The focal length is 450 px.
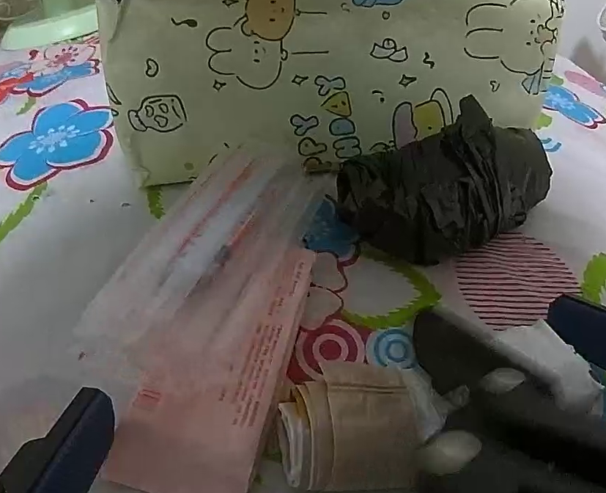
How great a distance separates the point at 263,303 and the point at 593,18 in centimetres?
92.2

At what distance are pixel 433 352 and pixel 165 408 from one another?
0.073 m

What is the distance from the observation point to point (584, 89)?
347mm

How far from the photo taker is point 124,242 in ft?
0.556

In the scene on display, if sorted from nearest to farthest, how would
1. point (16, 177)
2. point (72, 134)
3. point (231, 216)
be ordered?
point (231, 216) < point (16, 177) < point (72, 134)

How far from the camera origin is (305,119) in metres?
0.180

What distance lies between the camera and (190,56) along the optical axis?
150 mm

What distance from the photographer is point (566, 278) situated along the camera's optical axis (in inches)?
6.47

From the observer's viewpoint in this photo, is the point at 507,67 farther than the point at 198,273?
Yes

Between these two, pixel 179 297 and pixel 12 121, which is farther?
pixel 12 121

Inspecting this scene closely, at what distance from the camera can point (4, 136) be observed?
0.780 feet

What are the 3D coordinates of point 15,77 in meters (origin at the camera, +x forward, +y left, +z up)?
(0.321, 0.252, 0.155)

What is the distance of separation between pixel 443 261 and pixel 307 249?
5.4cm

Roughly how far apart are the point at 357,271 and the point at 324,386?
61 mm

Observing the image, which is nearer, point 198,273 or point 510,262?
point 198,273

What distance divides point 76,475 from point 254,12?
15.1 cm

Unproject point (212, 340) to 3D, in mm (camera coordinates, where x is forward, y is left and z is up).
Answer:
(125, 26, -27)

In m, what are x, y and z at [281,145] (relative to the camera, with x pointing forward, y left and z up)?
(0.186, 0.009, 0.042)

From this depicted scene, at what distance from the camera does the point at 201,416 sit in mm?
112

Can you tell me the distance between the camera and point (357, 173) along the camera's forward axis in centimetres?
16.8

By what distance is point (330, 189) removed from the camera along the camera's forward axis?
19.5cm

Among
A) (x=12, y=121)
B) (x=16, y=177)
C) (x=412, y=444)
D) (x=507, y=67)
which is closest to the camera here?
(x=412, y=444)

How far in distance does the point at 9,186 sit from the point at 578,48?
37.16 inches
